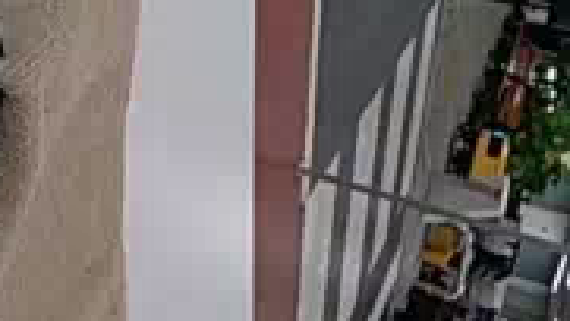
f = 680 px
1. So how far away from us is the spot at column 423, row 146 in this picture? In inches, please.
about 294.6in
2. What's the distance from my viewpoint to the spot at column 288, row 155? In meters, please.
about 3.646m
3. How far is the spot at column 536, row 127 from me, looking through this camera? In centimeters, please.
about 1094.8cm
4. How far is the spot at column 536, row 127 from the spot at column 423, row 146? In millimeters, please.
about 4246mm
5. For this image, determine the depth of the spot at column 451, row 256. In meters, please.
about 9.099m
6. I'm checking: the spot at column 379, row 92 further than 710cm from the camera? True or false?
false
